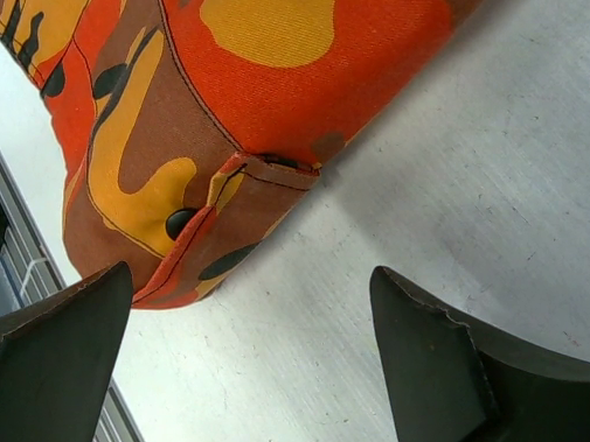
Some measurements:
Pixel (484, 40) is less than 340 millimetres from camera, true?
yes
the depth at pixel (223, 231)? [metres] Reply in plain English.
The estimated depth of pixel (223, 231) from the camera is 0.174 metres.
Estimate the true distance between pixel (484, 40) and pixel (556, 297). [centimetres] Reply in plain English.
The 3D distance between pixel (484, 40) and pixel (556, 297) comes to 8.7 centimetres.
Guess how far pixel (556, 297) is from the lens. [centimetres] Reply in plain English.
The distance from the camera to pixel (556, 297) is 15.0 centimetres.
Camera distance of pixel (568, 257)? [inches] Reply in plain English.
From the lens, pixel (568, 257) is about 5.8 inches away.
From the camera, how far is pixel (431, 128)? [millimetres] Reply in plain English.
From the lens, pixel (431, 128) is about 167 millimetres away.
